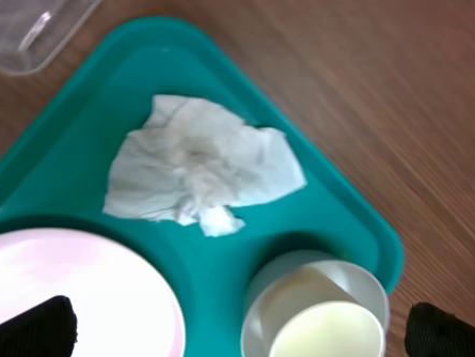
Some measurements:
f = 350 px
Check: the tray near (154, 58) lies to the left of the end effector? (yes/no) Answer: Yes.
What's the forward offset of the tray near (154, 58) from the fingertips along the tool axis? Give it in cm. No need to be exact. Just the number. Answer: 18
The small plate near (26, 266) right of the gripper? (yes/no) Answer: No.
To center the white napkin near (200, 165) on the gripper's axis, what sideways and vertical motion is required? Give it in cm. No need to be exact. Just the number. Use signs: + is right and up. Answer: -3, -2
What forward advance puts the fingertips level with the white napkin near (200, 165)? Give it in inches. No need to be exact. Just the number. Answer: 6
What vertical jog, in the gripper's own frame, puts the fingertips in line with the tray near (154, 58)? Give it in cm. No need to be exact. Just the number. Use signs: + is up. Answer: 5
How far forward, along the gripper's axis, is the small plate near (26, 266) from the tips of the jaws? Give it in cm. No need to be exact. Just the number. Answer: 13
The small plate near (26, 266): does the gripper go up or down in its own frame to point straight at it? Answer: down
